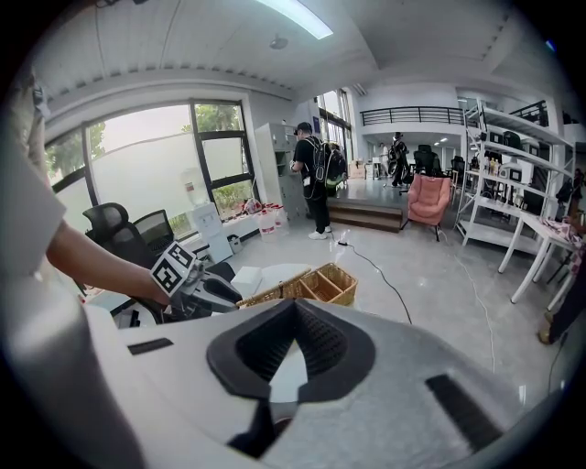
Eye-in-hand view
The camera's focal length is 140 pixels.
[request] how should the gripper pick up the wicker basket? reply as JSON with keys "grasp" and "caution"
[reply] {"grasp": "pinch the top edge of a side wall and lift slowly", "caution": "keep it level and don't squeeze hard, the weave can bend"}
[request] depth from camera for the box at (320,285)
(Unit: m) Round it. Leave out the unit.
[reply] 0.4
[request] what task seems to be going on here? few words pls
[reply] Handling a wicker basket with hand-held grippers
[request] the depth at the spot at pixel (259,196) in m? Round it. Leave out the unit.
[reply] 2.8
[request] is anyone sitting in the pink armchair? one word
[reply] No
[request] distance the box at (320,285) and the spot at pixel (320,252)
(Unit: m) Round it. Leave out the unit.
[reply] 1.4
